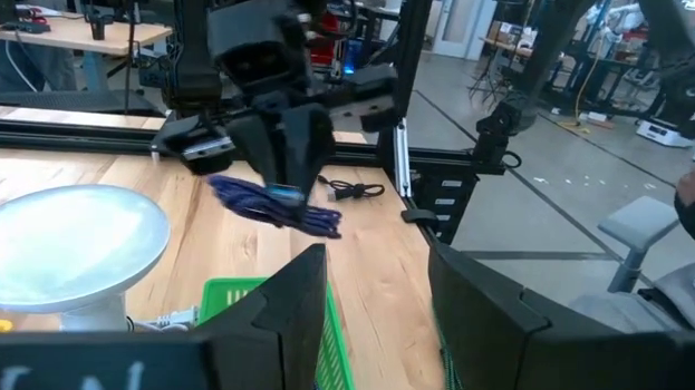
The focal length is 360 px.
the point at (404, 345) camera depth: 36.8 cm.
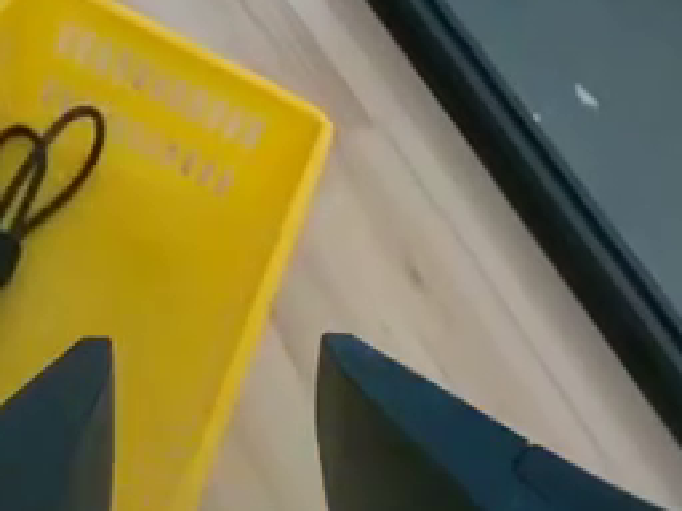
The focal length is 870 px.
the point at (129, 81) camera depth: 27.7 cm.
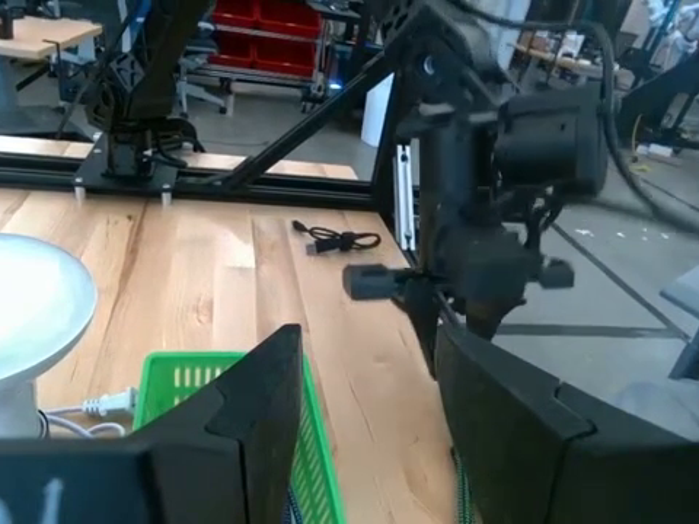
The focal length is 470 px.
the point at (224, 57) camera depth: 377.3 cm.
